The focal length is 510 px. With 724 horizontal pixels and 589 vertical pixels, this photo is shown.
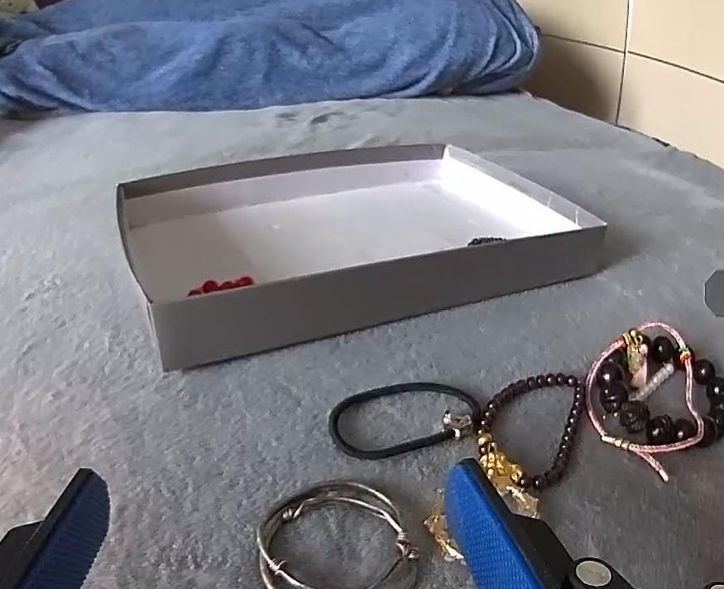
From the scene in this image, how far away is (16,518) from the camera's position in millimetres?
134

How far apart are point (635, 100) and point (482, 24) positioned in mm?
733

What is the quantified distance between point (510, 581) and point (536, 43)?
49.21 inches

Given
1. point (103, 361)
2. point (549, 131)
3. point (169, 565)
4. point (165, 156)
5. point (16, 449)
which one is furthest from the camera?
point (549, 131)

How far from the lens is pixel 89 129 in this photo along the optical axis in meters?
0.699

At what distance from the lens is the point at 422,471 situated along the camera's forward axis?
0.177 metres

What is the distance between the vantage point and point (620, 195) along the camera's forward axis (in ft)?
1.671

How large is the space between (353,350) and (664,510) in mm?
155

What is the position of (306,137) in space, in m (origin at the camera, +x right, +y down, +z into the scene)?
(-0.064, -0.195, 0.608)

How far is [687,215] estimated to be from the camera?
48.2 centimetres

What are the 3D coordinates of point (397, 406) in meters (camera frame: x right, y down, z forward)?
(0.015, 0.045, 0.205)

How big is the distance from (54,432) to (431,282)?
0.189 metres

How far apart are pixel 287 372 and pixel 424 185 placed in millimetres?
278

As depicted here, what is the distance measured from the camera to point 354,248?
33.0 centimetres

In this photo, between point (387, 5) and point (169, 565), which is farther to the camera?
point (387, 5)

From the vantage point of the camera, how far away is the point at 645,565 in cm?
13.7

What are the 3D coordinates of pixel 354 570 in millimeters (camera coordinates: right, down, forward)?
(0, 83, 139)

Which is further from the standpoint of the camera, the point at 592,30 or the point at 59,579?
the point at 592,30

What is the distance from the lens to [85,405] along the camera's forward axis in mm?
190

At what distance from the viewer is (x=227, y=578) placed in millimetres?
131

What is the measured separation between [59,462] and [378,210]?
0.955ft

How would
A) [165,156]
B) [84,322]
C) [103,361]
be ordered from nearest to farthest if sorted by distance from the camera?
[103,361] < [84,322] < [165,156]

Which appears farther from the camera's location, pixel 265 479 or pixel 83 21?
pixel 83 21
